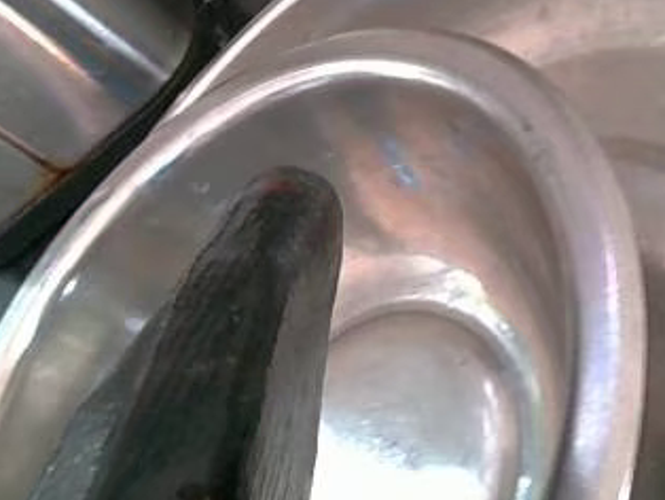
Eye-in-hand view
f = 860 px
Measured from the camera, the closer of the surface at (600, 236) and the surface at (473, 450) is the surface at (600, 236).
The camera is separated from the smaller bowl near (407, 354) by 14.9 centimetres.
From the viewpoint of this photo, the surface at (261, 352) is 7.0 centimetres away.
